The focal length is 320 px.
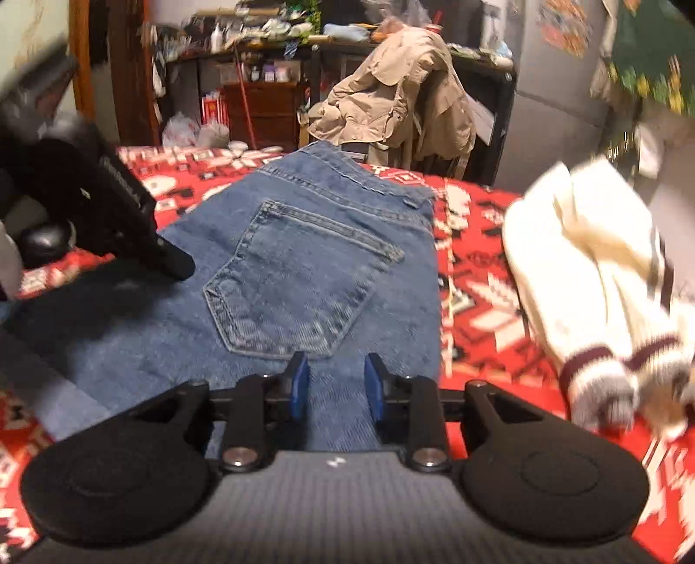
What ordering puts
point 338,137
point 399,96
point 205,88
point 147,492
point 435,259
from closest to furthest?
point 147,492
point 435,259
point 399,96
point 338,137
point 205,88

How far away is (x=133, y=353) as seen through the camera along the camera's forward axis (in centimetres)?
15.9

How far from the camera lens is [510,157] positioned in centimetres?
129.6

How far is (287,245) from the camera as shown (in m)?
0.23

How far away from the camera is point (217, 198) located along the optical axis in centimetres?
27.4

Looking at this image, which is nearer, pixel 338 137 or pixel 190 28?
pixel 338 137

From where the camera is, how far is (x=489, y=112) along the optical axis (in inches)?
49.96

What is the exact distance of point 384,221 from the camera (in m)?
0.26

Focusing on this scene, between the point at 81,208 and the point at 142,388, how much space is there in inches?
4.63

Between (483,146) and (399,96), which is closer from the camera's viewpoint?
(399,96)

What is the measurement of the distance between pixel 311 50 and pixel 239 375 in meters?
1.65

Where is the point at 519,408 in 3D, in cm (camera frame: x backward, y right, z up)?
(-6.9, 4.8, -3.2)

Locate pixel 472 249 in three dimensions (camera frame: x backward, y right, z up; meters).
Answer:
(-0.283, 0.129, 0.033)

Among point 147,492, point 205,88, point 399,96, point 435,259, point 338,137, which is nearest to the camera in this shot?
point 147,492

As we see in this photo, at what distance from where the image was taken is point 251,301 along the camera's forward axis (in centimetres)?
19.2

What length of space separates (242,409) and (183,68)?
278.8 cm

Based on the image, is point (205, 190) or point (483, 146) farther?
point (483, 146)

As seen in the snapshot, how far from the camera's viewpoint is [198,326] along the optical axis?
177 millimetres

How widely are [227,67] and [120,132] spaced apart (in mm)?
1568

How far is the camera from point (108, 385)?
14.2 centimetres

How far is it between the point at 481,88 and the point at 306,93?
3.164 ft

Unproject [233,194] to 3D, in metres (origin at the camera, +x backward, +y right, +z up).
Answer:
(-0.277, -0.093, 0.083)

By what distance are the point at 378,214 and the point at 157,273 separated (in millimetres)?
183
